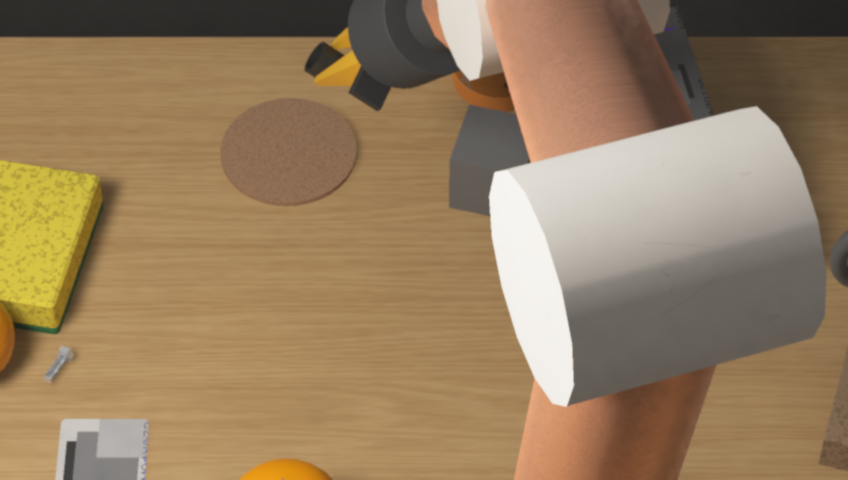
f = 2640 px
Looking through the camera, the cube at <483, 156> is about one hundred sixty-nine centimetres away.
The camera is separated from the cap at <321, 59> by one hundred fifty-eight centimetres.
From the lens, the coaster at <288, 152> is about one hundred seventy-five centimetres away.
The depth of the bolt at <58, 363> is one hundred sixty-four centimetres.
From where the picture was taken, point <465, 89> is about one hundred seventy-eight centimetres away.
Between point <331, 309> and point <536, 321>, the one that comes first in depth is point <536, 321>.
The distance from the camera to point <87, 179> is one hundred seventy centimetres.
